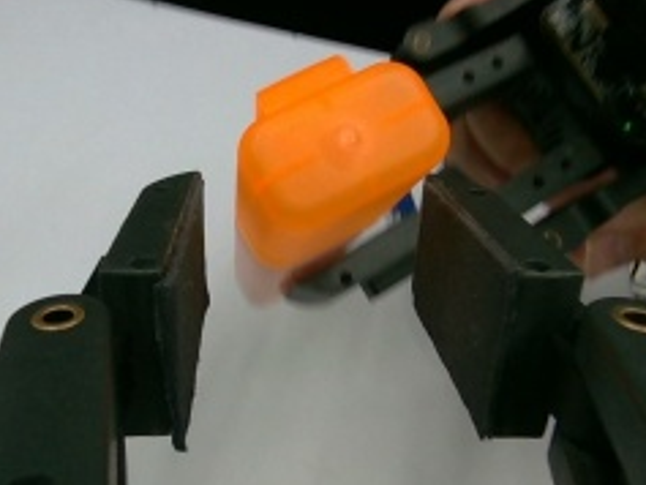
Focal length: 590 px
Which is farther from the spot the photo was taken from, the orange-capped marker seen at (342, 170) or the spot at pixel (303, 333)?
My answer is the spot at pixel (303, 333).
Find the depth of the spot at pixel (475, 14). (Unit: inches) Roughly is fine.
7 inches or so.
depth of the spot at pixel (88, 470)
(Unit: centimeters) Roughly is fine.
Around 4 centimeters.
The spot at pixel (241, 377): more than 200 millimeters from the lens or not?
Yes
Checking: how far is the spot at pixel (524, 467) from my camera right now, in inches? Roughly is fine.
Its depth is about 10 inches.
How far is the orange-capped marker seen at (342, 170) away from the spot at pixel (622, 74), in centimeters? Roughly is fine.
Approximately 12 centimeters.
